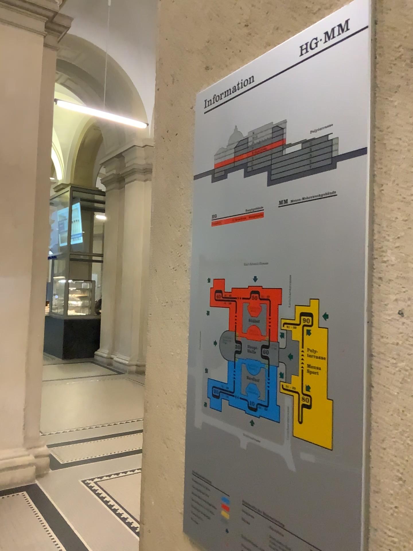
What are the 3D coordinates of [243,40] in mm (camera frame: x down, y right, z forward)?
(-433, 71, 870)

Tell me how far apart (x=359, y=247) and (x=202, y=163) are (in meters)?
0.43

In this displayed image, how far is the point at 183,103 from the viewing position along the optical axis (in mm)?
1027

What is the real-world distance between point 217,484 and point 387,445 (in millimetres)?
375

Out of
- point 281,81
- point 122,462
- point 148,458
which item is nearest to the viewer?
point 281,81

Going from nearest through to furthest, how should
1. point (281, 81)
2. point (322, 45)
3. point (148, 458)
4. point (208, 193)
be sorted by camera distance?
point (322, 45), point (281, 81), point (208, 193), point (148, 458)

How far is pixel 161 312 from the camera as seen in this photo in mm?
1060

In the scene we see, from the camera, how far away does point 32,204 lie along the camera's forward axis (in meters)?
4.00

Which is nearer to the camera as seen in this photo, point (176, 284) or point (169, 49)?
point (176, 284)

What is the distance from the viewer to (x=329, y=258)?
66cm

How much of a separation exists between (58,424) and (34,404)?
0.80m

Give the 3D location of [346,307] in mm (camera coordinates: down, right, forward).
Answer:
(52, 192, 628)

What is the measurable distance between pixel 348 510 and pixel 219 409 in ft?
0.97

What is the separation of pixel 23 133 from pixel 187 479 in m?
3.80

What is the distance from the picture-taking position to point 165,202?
1076 millimetres

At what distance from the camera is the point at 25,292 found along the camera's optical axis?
3.97m

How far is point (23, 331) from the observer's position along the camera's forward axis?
3.95m

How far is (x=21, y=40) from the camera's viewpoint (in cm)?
403

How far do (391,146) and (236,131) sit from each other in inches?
12.9

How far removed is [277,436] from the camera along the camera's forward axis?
28.4 inches

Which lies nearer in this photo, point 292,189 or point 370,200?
point 370,200

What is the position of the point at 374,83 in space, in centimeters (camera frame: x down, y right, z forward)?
(-25, 23, 62)

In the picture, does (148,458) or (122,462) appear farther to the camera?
(122,462)
